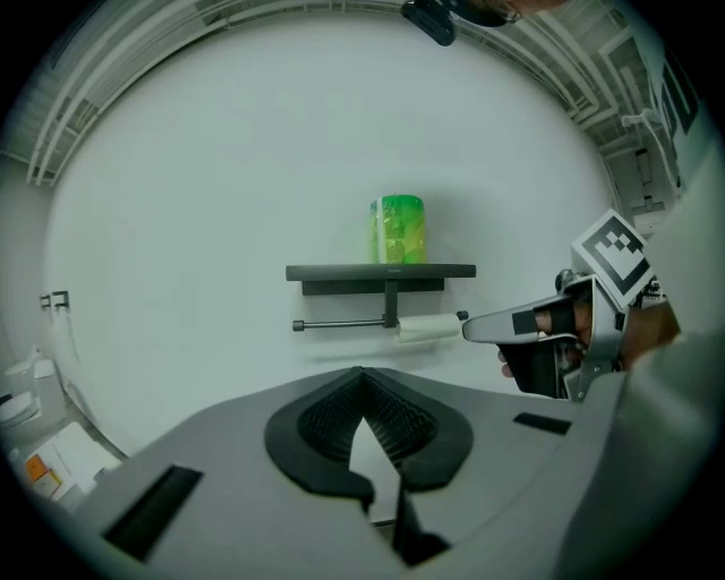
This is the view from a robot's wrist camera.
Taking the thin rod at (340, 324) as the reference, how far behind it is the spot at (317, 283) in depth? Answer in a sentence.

The spot at (317, 283) sits deeper in the scene than the thin rod at (340, 324), by 6.2 centimeters.

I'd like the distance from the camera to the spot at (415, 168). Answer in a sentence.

Measured from the camera, the spot at (415, 168) is 31.5 centimeters away.

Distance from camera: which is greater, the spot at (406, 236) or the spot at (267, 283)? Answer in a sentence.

From the camera's viewpoint, the farther of the spot at (406, 236) and the spot at (267, 283) is the spot at (267, 283).

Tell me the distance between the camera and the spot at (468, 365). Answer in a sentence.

The z-distance from the camera to the spot at (468, 365) is 35.1 centimeters.

